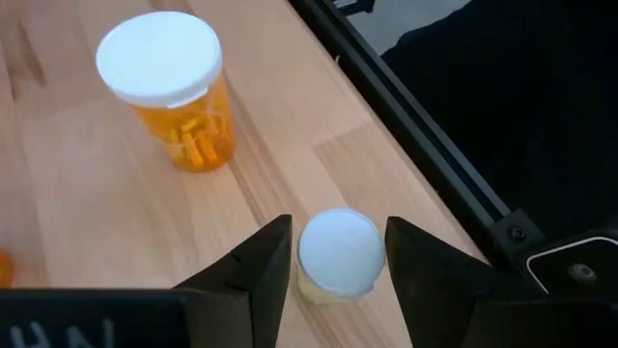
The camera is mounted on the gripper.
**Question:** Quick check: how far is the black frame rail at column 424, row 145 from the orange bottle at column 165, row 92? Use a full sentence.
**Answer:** The real-world distance between the black frame rail at column 424, row 145 and the orange bottle at column 165, row 92 is approximately 14.0 centimeters.

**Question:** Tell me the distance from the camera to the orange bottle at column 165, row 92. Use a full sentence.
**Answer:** Measured from the camera, the orange bottle at column 165, row 92 is 11.5 centimeters away.

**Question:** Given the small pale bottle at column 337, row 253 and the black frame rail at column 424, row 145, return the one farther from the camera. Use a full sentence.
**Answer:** Between the small pale bottle at column 337, row 253 and the black frame rail at column 424, row 145, the more distant from the lens is the black frame rail.

